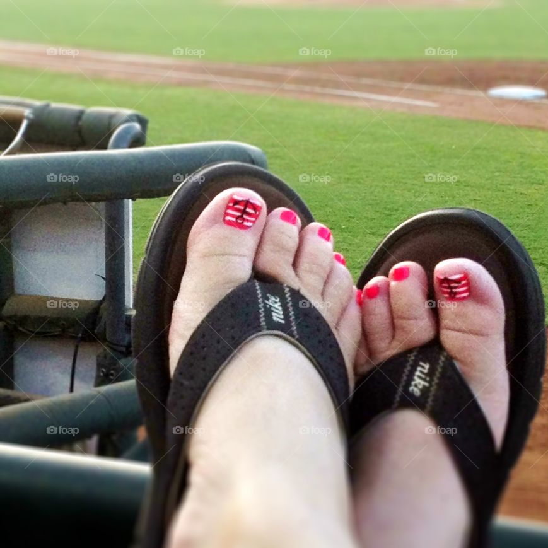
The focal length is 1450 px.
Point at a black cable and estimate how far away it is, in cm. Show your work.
Position in the image: (74, 360)
Edge pixels: (70, 393), (82, 327)
Size in pixels = √((82 − 70)² + (393 − 327)²) = 67 px
Physical size ≈ 7.9 cm
Distance from the camera = focal length × physical size ÷ size in pixels = 1450 × 7.9 ÷ 67 = 171.0 cm
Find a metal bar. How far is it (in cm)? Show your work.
Position in the image: (119, 251)
Edge pixels: (115, 348), (123, 124)
Size in pixels = √((123 − 115)² + (348 − 124)²) = 224 px
Physical size ≈ 25.2 cm
Distance from the camera = focal length × physical size ÷ size in pixels = 1450 × 25.2 ÷ 224 = 163.1 cm
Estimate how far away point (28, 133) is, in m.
1.988
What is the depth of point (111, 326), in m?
1.626
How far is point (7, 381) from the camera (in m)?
1.745
